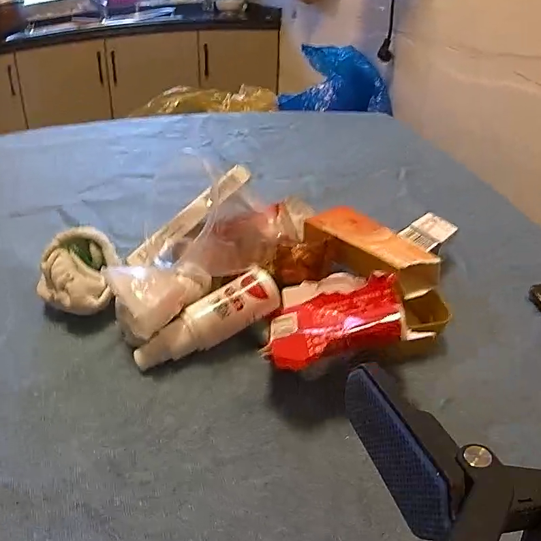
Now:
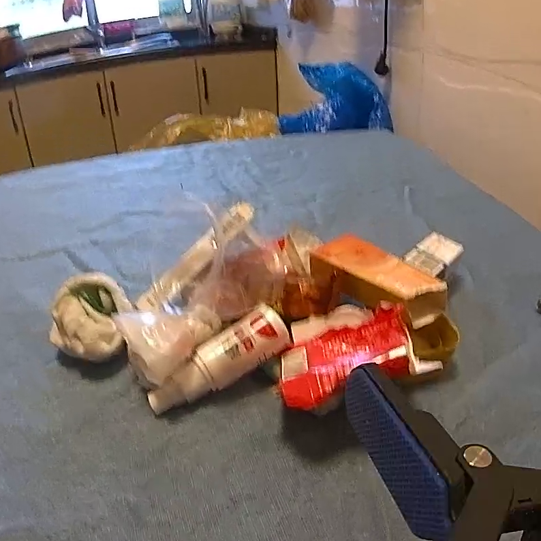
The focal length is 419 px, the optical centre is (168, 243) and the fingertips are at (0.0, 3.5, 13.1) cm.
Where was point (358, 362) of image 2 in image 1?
[349, 329]
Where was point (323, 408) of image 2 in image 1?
[313, 372]
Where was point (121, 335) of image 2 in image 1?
[110, 289]
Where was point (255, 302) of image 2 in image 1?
[247, 263]
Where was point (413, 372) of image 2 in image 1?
[403, 339]
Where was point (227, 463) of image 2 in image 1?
[213, 424]
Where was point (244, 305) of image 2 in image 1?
[236, 265]
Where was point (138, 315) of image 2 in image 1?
[128, 269]
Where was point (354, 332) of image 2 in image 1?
[346, 298]
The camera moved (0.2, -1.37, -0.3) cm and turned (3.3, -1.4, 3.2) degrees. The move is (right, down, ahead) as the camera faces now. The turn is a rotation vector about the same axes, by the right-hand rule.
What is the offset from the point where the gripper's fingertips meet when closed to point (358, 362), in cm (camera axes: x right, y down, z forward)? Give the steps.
In image 1: (349, 329)
Lens distortion: too large to triangulate
Estimated depth ≈ 20.9 cm
Right of the camera ≈ 10.5 cm
Down from the camera ≈ 6.6 cm
From the fingertips = (right, down, depth) - fingertips = (10.5, 6.6, 20.9) - (0.0, 3.5, 13.1) = (10.5, 3.1, 7.8) cm
Between the fingers? no
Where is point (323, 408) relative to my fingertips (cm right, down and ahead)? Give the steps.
In image 1: (313, 372)
Lens distortion: too large to triangulate
Estimated depth ≈ 23.0 cm
Right of the camera ≈ 9.5 cm
Down from the camera ≈ 10.1 cm
From the fingertips = (right, down, depth) - fingertips = (9.5, 10.1, 23.0) - (0.0, 3.5, 13.1) = (9.5, 6.6, 9.9) cm
Between the fingers? no
